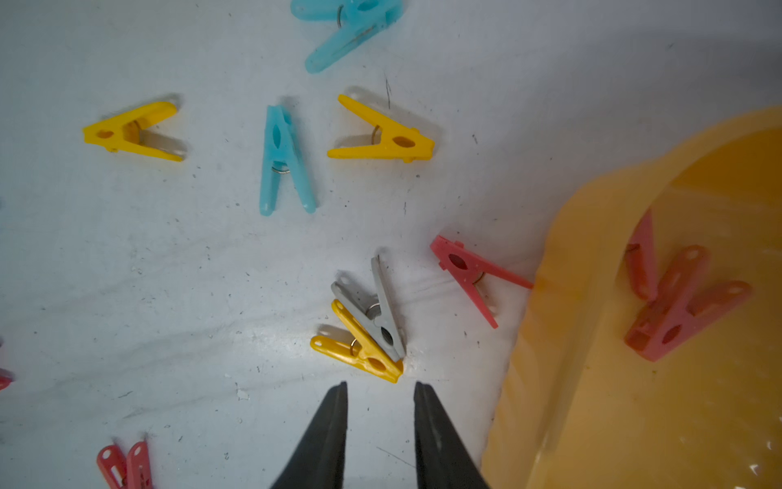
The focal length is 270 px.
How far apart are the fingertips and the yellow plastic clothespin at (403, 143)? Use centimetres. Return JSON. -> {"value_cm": 11.5}
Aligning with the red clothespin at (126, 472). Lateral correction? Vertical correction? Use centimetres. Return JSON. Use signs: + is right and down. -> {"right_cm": -18.8, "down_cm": 14.1}
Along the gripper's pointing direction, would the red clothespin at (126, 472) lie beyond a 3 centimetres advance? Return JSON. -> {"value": true}
